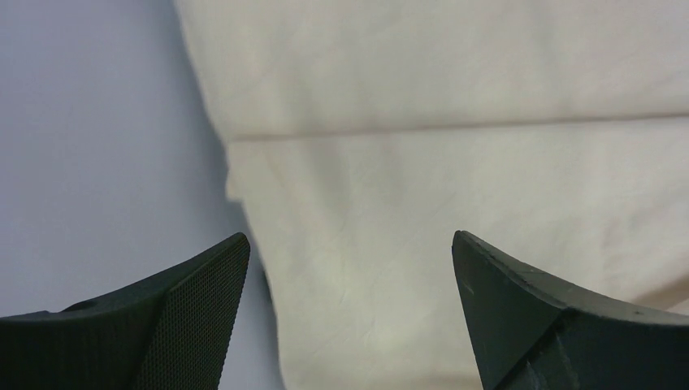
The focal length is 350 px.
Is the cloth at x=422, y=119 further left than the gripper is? No.
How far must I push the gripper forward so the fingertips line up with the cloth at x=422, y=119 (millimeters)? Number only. 159
